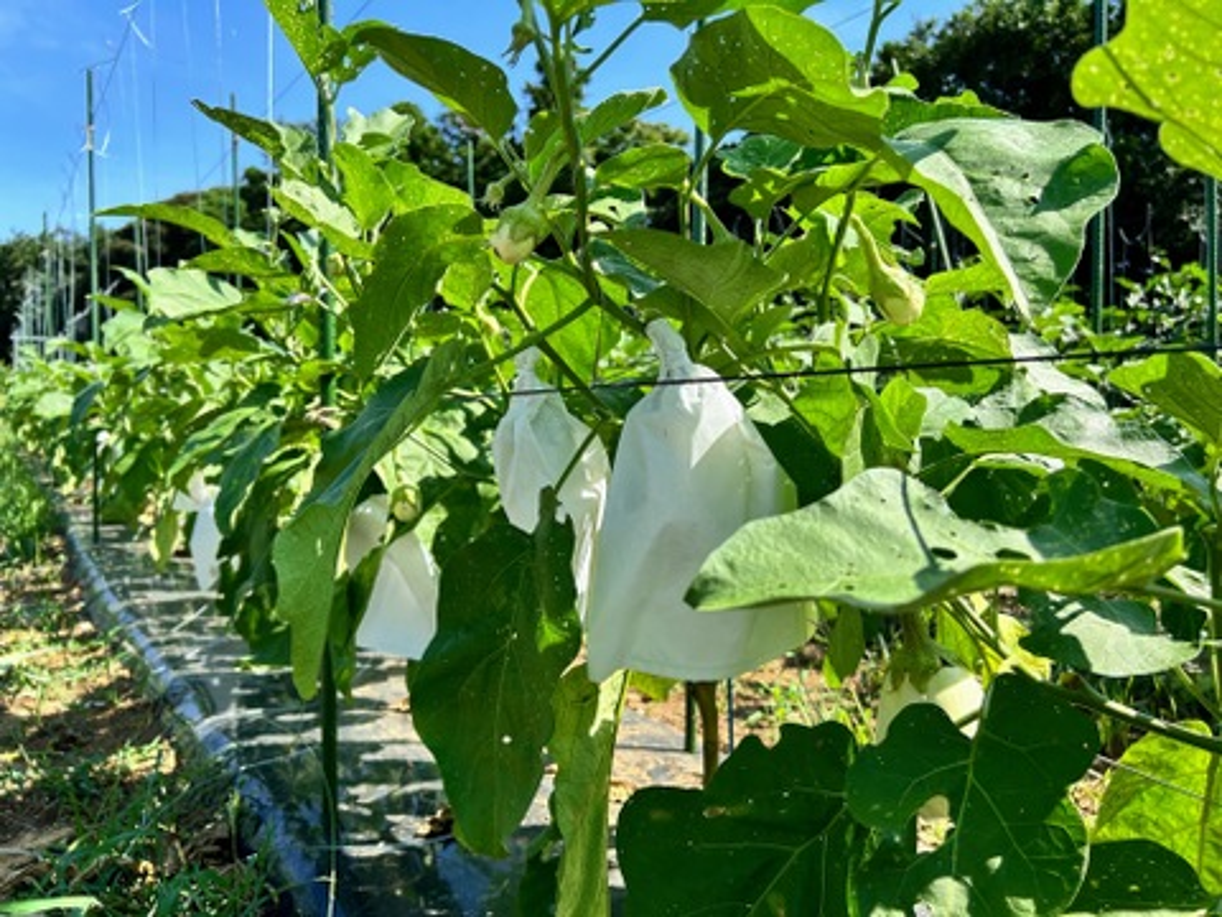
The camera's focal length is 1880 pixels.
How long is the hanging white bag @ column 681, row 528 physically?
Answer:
approximately 0.22 m
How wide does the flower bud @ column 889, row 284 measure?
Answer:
approximately 0.03 m
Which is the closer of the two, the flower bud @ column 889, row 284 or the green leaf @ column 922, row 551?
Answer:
the green leaf
